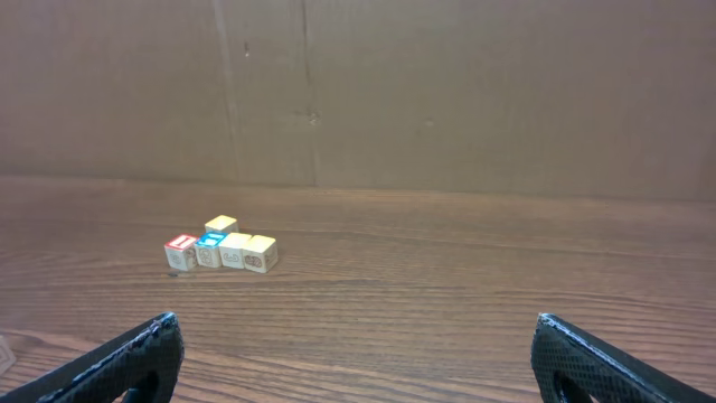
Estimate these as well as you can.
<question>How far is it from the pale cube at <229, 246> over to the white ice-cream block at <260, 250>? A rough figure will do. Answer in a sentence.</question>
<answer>My estimate is 4 cm.</answer>
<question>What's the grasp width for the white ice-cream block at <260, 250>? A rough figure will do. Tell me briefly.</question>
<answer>roughly 4 cm</answer>
